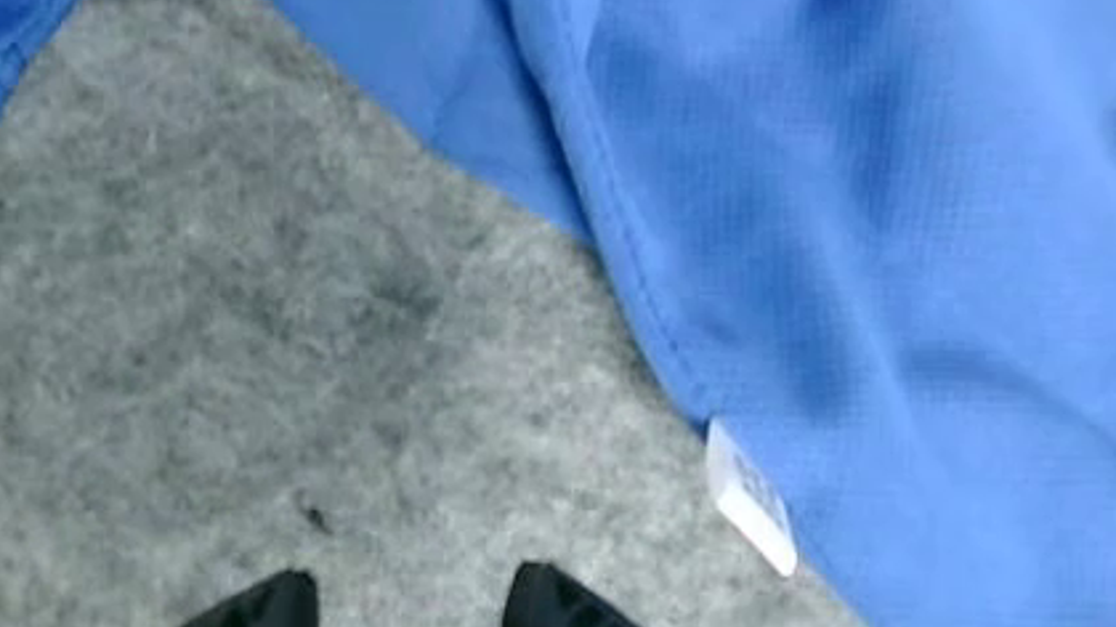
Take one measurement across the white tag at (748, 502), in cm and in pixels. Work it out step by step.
Physical span: about 2.1 cm
Edge pixels: (705, 445), (796, 565)
Span in pixels = sqrt((796 - 705)^2 + (565 - 445)^2) = 151 px
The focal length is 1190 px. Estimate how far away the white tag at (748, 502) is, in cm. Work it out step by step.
Distance = focal length * physical span / span in pixels = 1190 * 2.1 / 151 = 16.5 cm
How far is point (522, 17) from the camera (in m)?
0.175
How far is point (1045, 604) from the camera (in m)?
0.169
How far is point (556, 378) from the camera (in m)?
0.173
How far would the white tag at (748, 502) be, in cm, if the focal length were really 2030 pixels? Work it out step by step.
Distance = focal length * physical span / span in pixels = 2030 * 2.1 / 151 = 28.2 cm
